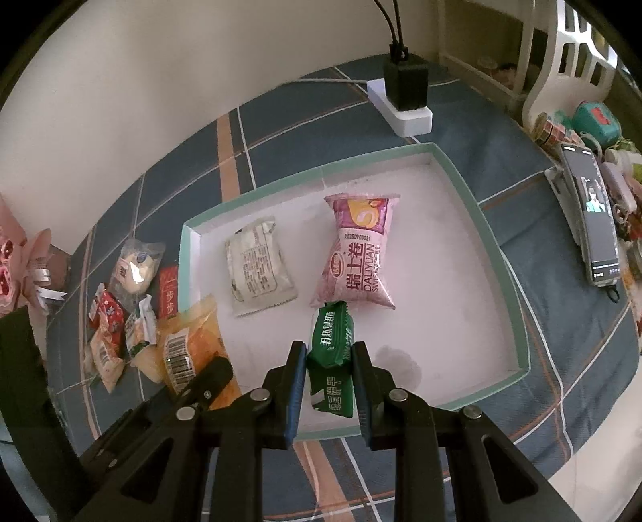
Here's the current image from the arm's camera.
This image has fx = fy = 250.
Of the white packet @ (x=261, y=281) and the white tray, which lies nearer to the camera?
the white tray
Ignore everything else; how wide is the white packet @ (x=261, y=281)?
roughly 2.1 inches
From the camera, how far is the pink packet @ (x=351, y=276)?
roughly 7.0 inches
